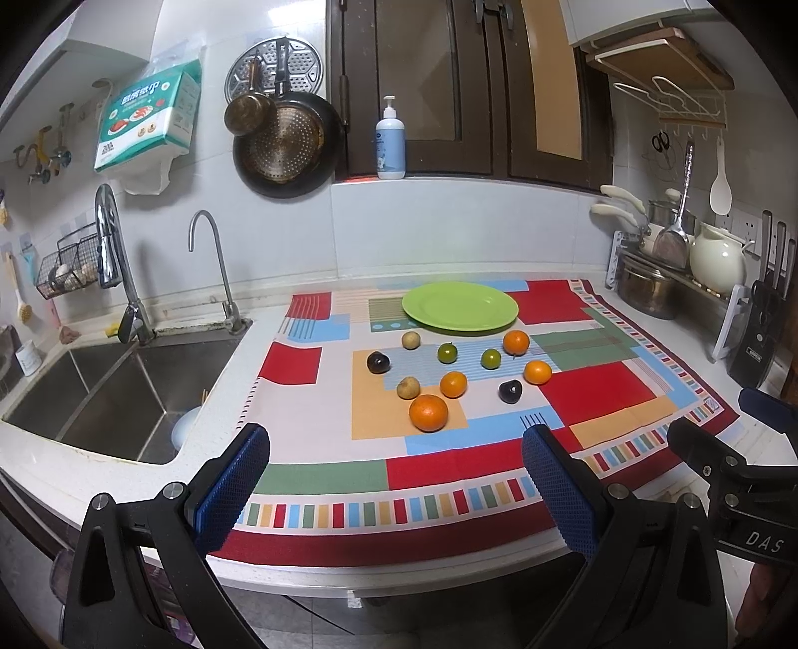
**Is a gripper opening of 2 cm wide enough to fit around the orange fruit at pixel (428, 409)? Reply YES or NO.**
NO.

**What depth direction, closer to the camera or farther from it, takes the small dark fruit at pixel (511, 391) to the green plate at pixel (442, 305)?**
farther

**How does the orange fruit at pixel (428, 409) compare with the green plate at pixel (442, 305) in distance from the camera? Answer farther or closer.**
closer

